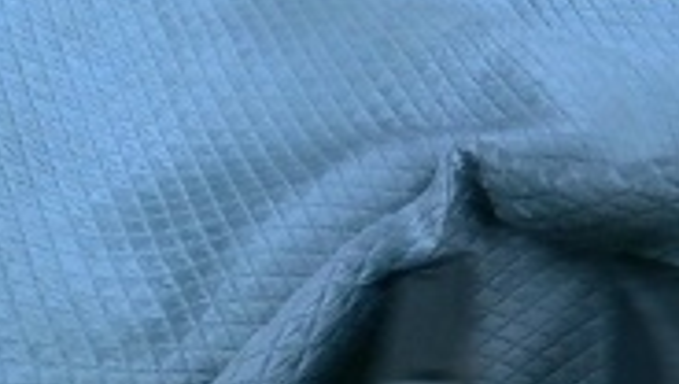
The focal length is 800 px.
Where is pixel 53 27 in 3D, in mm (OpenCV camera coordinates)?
(-42, -24, 131)

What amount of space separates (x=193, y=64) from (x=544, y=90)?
0.053m

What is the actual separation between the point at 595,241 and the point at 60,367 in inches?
2.52

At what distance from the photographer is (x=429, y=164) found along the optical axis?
98 mm

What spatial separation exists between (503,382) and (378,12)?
2.50 inches

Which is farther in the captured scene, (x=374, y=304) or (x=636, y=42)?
(x=636, y=42)

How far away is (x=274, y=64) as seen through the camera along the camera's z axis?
0.403ft

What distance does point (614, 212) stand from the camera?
87 millimetres

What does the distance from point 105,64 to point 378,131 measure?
4.5 centimetres

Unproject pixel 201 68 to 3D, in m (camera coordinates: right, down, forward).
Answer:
(-0.020, -0.018, 0.125)

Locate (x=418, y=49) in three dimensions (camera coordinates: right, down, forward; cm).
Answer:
(1.2, -2.0, 11.6)

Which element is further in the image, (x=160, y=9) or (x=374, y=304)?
(x=160, y=9)

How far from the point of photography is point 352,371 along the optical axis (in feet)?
0.287

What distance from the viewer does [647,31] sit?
0.122 meters

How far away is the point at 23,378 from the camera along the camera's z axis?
0.096 metres

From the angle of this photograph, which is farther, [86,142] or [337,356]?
[86,142]

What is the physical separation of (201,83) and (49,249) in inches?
1.26

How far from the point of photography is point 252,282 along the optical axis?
9.9cm

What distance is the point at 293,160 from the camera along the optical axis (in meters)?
0.108

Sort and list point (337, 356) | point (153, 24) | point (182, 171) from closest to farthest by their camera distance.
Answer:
1. point (337, 356)
2. point (182, 171)
3. point (153, 24)

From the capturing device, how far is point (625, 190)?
0.276 feet

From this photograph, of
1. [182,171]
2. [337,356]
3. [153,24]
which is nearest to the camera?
[337,356]
